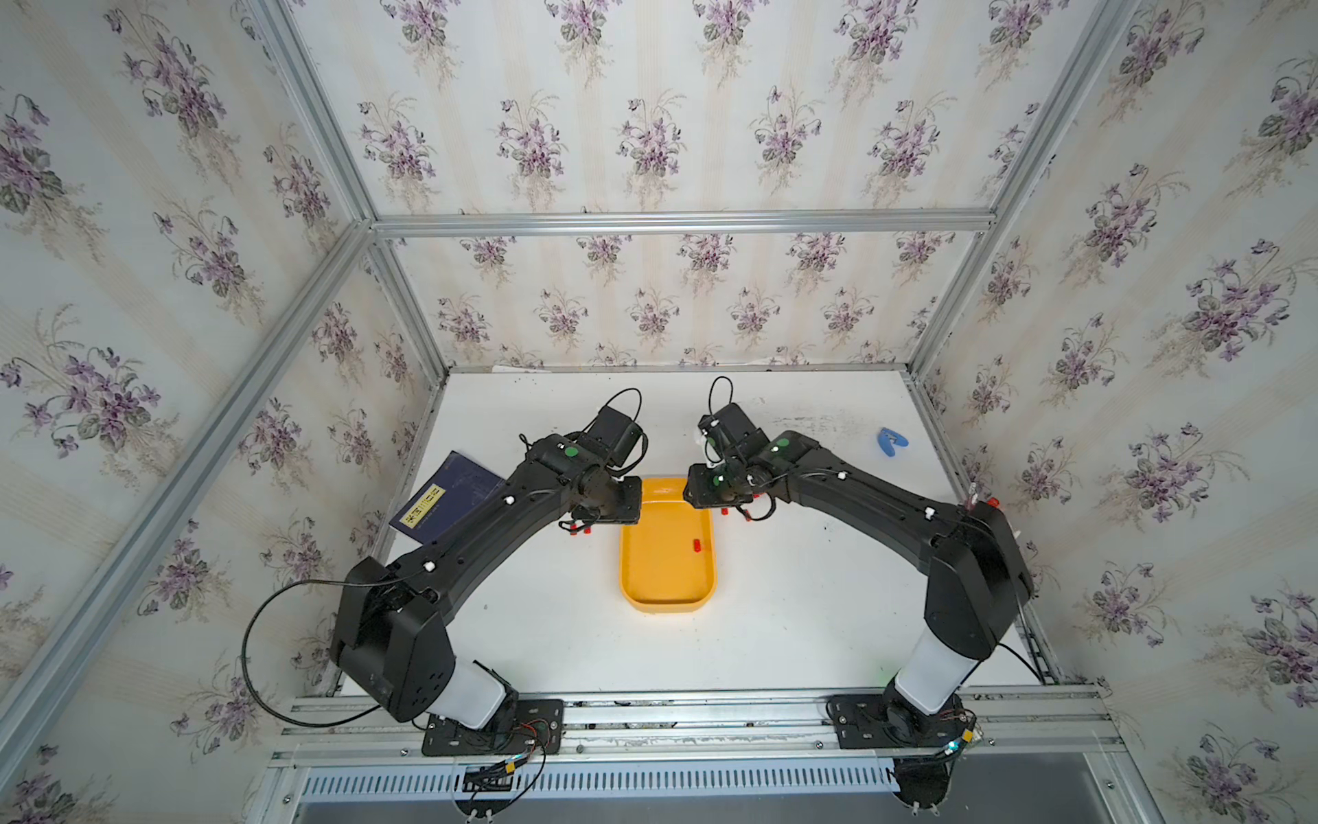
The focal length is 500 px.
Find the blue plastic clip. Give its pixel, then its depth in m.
(888, 439), 1.083 m
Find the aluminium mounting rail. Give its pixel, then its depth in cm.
(1024, 723), 76.5 cm
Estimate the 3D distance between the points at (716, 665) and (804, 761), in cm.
17.9
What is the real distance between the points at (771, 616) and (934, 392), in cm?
72.1
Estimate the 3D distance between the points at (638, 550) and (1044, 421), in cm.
76.2
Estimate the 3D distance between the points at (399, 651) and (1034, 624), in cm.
102.0
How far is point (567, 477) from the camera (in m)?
0.548
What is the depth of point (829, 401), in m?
1.186
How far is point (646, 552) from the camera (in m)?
0.922
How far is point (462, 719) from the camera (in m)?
0.586
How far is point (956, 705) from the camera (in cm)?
76.0
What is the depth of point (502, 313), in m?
1.147
